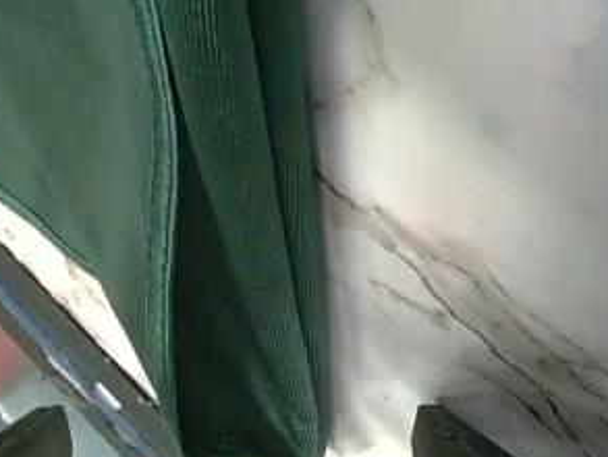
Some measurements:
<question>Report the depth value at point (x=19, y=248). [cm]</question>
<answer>The depth is 31.4 cm.</answer>
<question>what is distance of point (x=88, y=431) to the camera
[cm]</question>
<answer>47.0 cm or so.</answer>
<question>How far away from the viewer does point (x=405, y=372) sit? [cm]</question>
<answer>Its depth is about 14.6 cm.</answer>
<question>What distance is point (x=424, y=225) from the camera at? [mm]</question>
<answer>Somewhere near 115 mm.</answer>
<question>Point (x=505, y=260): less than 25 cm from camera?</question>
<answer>Yes</answer>
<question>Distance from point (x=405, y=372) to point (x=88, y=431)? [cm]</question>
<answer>It's about 36.8 cm.</answer>
